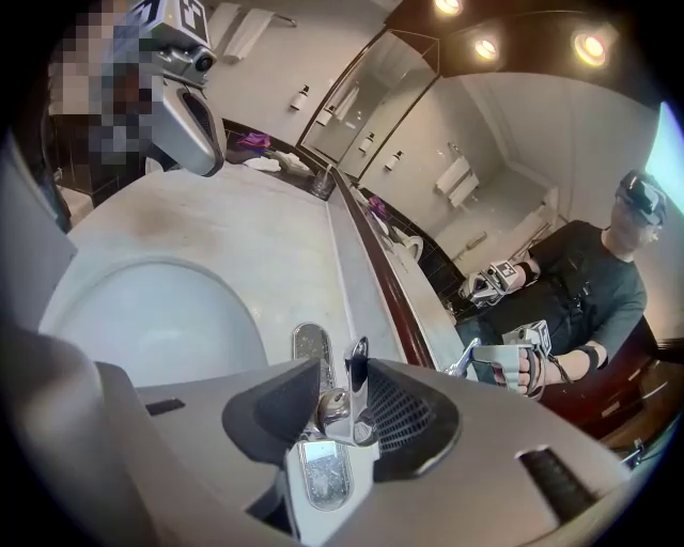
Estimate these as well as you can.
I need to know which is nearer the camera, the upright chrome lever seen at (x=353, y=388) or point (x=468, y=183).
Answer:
That would be the upright chrome lever seen at (x=353, y=388).
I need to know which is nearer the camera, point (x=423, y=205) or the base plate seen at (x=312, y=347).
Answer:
That would be the base plate seen at (x=312, y=347).
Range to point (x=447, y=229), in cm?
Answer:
153.4 cm, roughly.
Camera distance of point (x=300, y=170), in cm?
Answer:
Close to 76.1 cm.
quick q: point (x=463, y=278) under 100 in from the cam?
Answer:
Yep.
